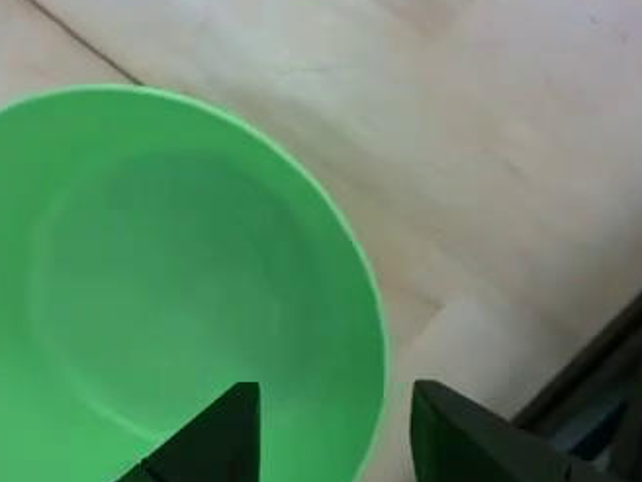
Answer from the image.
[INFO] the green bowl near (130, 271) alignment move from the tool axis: 6 cm left; 0 cm up
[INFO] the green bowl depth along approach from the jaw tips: 8 cm
